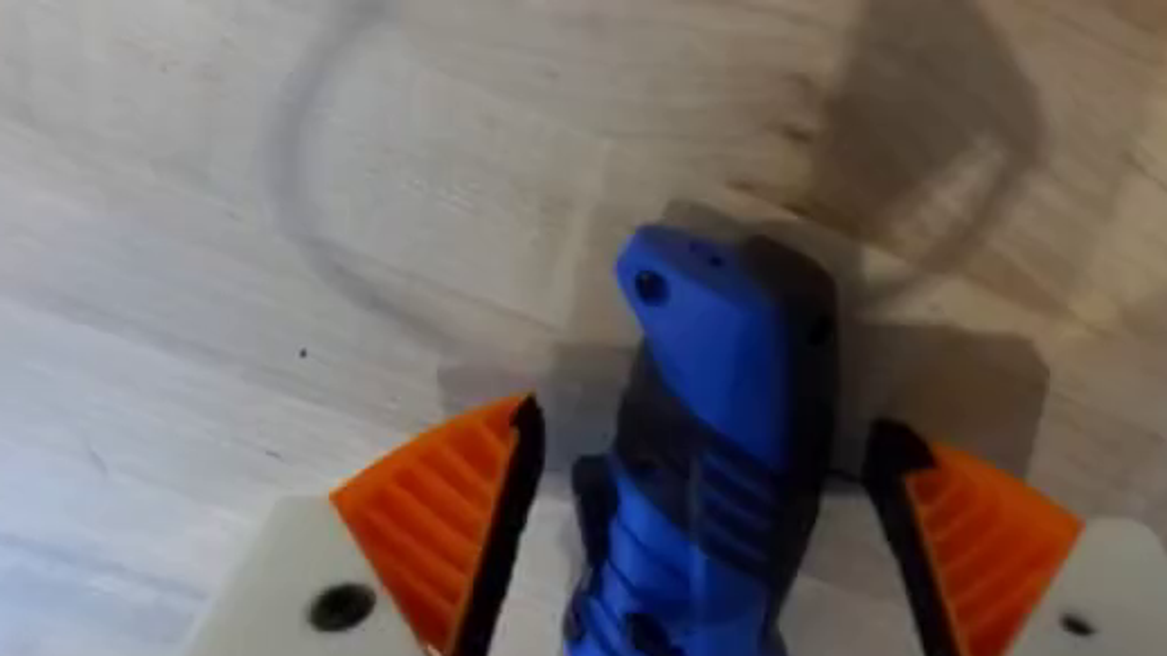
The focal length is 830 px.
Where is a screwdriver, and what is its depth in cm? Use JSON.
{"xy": [701, 508], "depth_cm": 17.0}
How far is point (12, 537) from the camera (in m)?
0.243
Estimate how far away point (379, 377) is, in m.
0.204
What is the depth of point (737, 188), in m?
0.172
